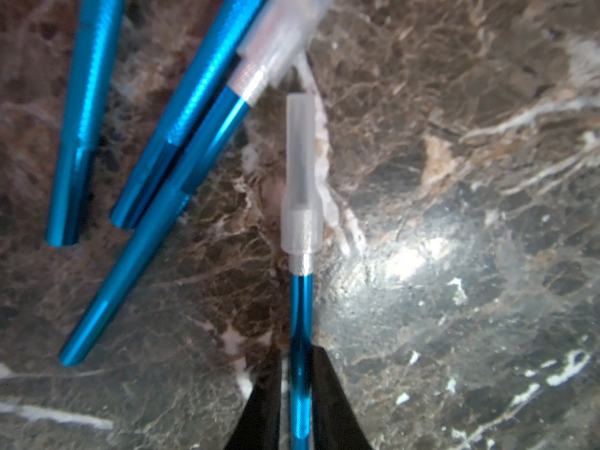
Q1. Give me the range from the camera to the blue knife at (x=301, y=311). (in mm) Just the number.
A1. 86

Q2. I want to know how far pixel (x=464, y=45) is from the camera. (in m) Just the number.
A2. 0.075

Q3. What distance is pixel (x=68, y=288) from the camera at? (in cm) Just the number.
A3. 8.2

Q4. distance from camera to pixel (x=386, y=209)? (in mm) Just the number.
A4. 87

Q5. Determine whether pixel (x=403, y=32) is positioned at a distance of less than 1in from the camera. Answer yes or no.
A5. no

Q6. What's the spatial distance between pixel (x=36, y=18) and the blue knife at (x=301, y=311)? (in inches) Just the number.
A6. 4.1

